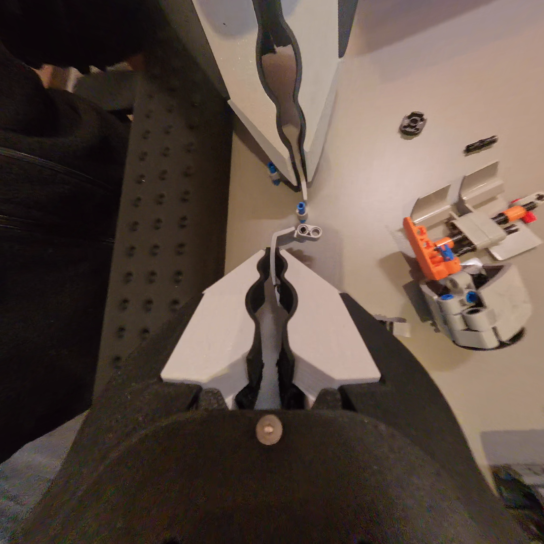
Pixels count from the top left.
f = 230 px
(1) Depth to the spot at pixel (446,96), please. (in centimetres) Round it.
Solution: about 16 centimetres
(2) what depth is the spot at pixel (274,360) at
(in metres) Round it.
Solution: about 0.16 metres
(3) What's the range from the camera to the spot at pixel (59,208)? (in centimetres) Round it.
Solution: about 17 centimetres
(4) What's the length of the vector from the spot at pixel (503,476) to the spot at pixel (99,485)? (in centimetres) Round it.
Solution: about 18 centimetres
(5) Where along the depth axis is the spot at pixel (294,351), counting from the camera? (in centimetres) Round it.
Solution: about 7 centimetres
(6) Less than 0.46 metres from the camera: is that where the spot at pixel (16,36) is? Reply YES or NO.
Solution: YES
